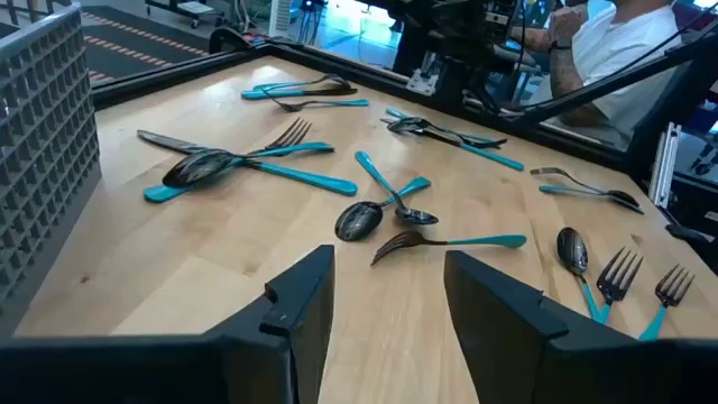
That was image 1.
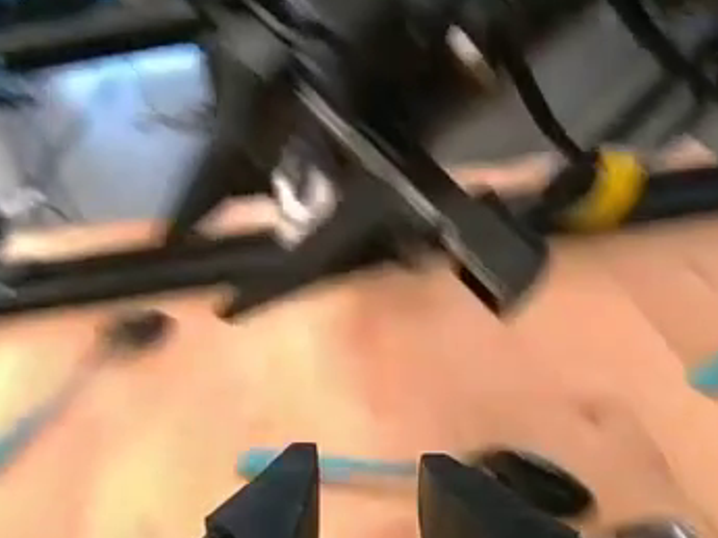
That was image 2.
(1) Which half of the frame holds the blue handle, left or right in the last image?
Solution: right
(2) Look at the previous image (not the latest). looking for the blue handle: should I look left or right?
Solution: right
